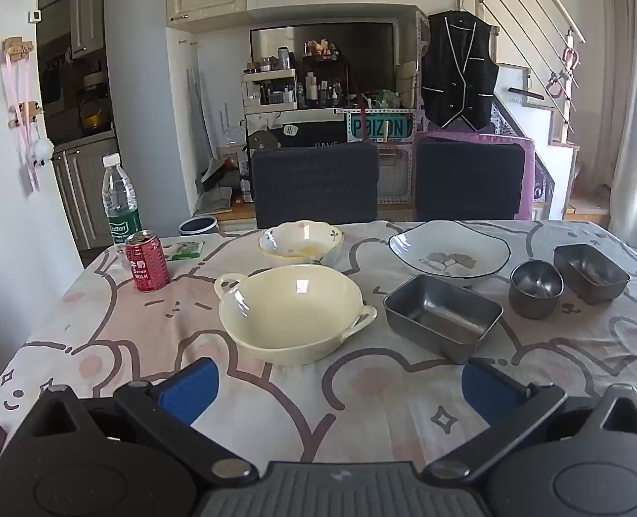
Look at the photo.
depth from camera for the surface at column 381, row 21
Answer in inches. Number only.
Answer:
85
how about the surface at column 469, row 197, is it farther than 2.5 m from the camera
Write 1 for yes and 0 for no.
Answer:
0
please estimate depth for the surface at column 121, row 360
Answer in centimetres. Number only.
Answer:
45
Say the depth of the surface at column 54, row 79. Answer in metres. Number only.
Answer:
2.22
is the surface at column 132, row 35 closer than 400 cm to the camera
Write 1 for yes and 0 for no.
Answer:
1
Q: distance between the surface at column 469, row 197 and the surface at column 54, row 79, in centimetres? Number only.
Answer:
319
